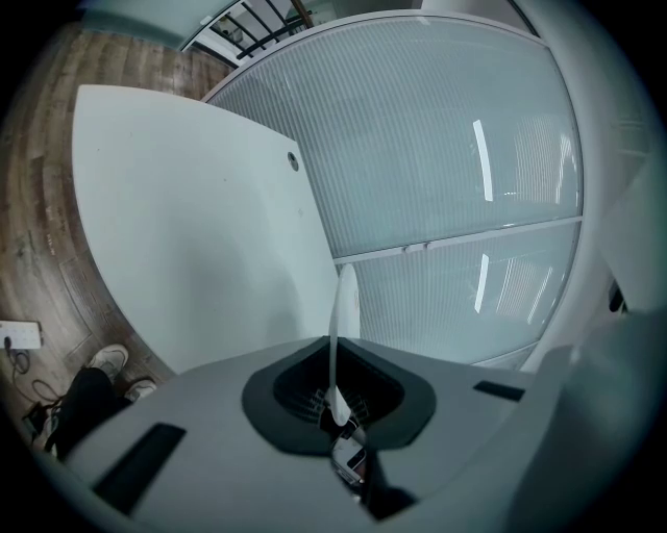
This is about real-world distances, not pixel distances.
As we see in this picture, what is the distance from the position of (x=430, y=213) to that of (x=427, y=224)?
46 mm

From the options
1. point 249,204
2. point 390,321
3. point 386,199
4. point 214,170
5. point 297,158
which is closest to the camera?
point 214,170

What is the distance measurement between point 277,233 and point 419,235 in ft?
1.88

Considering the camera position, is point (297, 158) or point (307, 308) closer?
point (307, 308)

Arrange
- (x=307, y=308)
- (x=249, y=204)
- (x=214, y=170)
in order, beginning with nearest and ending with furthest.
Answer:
(x=214, y=170), (x=249, y=204), (x=307, y=308)

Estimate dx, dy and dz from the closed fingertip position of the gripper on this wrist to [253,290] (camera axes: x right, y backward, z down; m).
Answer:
(-0.143, -0.134, -0.010)

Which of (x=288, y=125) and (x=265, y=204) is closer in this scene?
(x=265, y=204)

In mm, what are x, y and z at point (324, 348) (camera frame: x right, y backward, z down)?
(-6, -93, 53)

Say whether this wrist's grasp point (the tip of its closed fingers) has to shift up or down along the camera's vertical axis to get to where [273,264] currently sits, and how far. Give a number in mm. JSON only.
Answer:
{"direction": "up", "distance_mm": 53}

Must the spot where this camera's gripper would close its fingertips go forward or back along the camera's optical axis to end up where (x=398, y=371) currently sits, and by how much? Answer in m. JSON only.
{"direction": "back", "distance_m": 0.048}

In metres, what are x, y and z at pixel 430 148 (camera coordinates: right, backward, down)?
(0.365, -0.458, -0.443)

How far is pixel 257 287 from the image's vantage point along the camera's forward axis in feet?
0.83

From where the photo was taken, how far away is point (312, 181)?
1.985ft

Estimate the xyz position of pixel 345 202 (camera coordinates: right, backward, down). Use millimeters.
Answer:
(46, -625, -260)

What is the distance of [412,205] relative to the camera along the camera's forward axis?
57.7cm

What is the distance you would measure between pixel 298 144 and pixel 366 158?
281 mm

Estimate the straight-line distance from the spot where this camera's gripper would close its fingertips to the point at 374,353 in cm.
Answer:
3.4

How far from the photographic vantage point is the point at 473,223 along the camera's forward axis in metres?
0.54

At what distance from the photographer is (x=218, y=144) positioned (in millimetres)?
183

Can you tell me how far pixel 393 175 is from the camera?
540 millimetres

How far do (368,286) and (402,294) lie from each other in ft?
0.60

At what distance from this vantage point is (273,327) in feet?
0.89

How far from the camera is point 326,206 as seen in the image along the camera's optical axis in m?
0.65

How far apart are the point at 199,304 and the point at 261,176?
272 millimetres

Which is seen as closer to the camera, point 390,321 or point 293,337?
point 293,337

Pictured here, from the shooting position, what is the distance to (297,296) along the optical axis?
1.223 ft

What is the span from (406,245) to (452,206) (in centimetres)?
25.7
